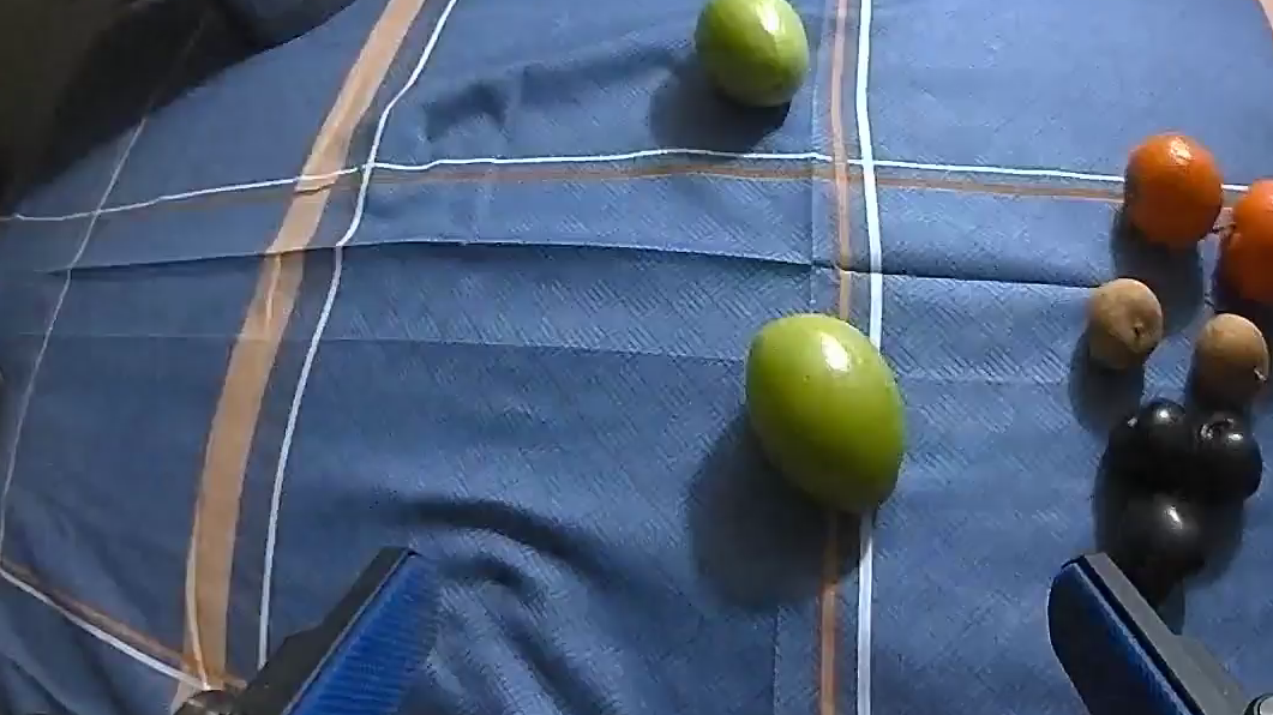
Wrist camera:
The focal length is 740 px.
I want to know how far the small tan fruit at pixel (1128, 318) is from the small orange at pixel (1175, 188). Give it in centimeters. approximately 4.8 cm
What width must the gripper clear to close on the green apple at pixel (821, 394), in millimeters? approximately 39 mm
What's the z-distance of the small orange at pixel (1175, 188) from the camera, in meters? approximately 0.196 m
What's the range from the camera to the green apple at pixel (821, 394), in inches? approximately 7.1 in
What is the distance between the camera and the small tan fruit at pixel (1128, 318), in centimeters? approximately 18.9 cm
